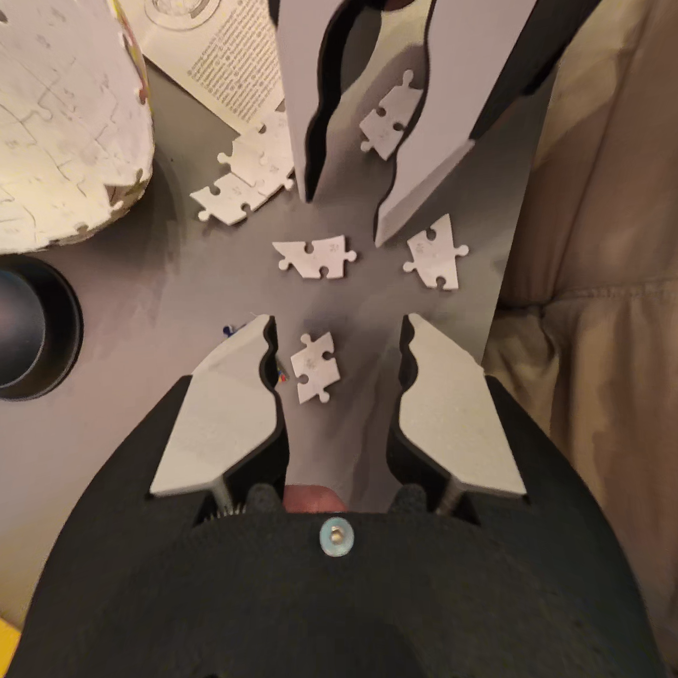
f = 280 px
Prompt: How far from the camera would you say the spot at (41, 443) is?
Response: 180mm

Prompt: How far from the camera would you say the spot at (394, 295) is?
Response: 161mm

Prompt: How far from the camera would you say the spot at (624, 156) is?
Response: 163mm

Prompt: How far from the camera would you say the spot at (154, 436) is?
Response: 71mm

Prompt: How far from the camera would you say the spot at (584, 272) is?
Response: 180mm

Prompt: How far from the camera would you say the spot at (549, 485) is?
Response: 60mm

